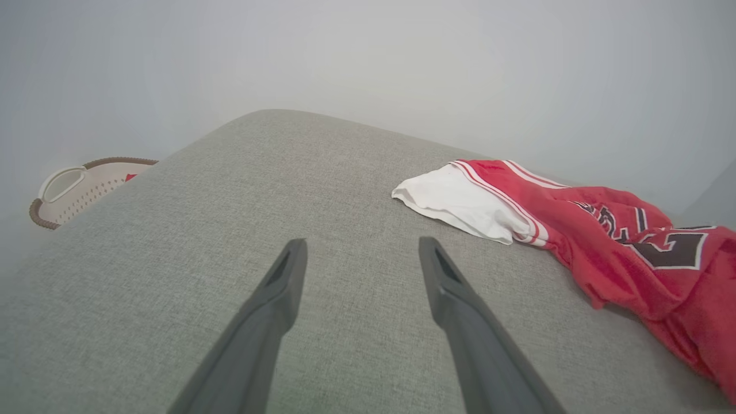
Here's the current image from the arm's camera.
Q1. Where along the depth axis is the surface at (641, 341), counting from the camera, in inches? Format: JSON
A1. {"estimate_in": 8.6}

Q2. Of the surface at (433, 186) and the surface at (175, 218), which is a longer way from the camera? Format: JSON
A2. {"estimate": "surface at (433, 186)"}

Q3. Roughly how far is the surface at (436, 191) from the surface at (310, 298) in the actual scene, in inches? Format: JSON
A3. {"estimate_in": 7.0}

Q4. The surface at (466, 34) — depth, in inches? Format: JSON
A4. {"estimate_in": 21.2}

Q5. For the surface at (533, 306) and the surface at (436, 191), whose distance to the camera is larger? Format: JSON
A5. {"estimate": "surface at (436, 191)"}

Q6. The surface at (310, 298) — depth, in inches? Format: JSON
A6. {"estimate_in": 8.2}

